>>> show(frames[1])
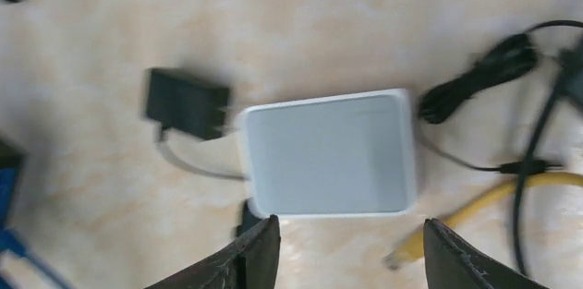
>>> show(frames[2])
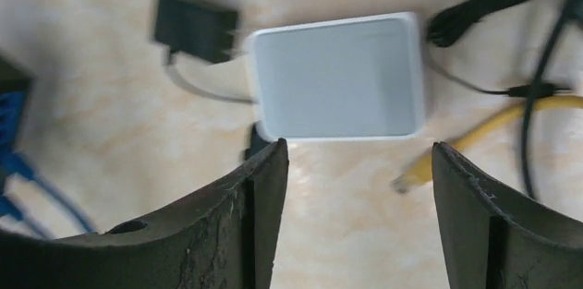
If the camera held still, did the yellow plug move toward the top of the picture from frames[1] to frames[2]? yes
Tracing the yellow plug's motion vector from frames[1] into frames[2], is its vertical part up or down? up
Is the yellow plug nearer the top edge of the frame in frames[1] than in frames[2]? no
